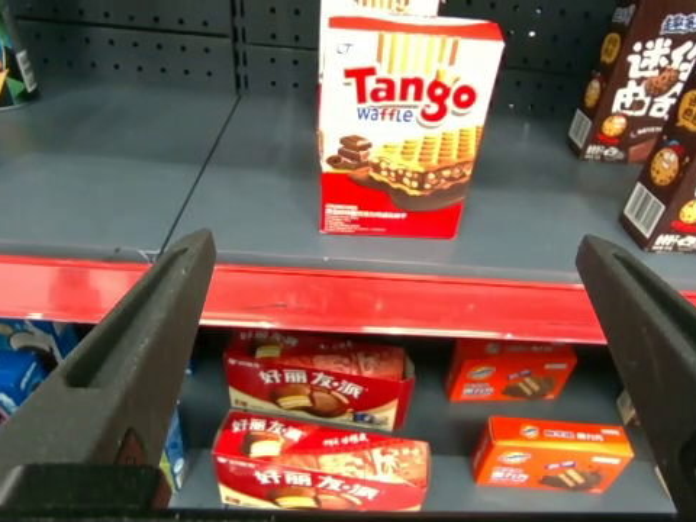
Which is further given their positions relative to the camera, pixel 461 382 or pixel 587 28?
pixel 461 382

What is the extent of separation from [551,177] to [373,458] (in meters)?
0.334

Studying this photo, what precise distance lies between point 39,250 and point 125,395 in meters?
0.275

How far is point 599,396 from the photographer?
701mm

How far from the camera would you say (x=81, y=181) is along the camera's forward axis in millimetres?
363

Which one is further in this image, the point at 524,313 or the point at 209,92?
the point at 209,92

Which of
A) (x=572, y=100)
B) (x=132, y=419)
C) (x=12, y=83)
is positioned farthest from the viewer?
(x=572, y=100)

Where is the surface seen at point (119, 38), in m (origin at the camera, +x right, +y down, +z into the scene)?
(-0.228, -0.223, 0.484)

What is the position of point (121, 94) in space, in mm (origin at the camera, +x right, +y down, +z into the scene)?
(-227, -166, 486)

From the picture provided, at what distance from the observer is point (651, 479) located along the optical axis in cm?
61.4

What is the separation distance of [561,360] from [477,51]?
511 millimetres

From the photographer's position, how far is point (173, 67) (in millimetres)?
500

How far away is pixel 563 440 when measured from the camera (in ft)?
1.814

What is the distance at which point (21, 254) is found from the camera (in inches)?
11.97

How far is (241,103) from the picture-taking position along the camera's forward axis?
49.1 centimetres

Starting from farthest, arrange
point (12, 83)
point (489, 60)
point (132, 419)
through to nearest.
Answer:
point (12, 83) → point (489, 60) → point (132, 419)

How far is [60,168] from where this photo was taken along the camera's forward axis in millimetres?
375

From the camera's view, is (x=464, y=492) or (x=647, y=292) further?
(x=464, y=492)

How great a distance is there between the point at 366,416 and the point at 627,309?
1.880ft

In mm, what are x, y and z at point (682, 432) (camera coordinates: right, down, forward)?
(59, 31, 83)

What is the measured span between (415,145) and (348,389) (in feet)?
1.304

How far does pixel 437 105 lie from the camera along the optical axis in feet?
0.894

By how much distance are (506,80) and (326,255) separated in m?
0.327
